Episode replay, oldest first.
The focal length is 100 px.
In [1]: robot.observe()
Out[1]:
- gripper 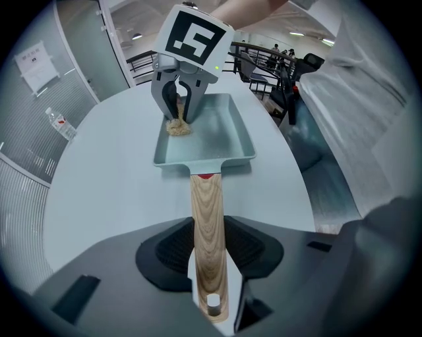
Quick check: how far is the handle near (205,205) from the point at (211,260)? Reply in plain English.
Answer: The real-world distance between the handle near (205,205) and the point at (211,260) is approximately 2.4 in.
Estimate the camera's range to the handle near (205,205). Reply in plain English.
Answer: In this image, the depth of the handle near (205,205) is roughly 4.3 in.
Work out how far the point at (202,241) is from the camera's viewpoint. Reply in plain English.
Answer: The estimated depth of the point at (202,241) from the camera is 3.6 in.
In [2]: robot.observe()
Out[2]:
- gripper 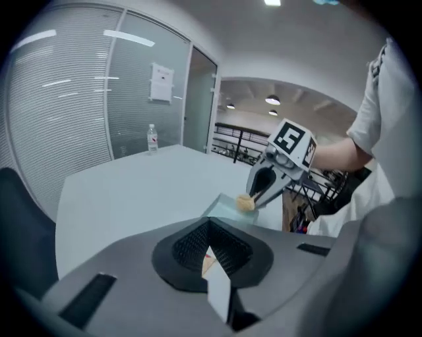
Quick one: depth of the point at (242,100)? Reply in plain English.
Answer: Judging by eye, the point at (242,100) is 93.5 in from the camera.
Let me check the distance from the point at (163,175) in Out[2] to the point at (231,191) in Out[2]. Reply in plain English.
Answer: Going straight from the point at (163,175) in Out[2] to the point at (231,191) in Out[2] covers 13.1 in.
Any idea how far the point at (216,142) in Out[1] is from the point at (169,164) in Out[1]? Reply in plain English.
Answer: The segment joining the point at (216,142) in Out[1] and the point at (169,164) in Out[1] has a length of 4.2 in.
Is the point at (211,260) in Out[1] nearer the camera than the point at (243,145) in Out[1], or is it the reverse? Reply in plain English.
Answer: Of the point at (211,260) in Out[1] and the point at (243,145) in Out[1], the camera is closer to the point at (211,260) in Out[1].
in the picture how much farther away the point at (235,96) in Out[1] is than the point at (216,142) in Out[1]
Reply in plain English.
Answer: With the point at (216,142) in Out[1] set to zero depth, the point at (235,96) in Out[1] sits at 3.5 in.
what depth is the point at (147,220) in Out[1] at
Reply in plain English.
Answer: The z-distance from the camera to the point at (147,220) in Out[1] is 5.5 in.
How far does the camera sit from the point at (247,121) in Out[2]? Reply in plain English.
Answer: The point at (247,121) in Out[2] is at a depth of 101.8 in.
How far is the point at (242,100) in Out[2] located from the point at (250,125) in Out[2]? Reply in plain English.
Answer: Measured point to point, the point at (242,100) in Out[2] and the point at (250,125) in Out[2] are 28.8 in apart.
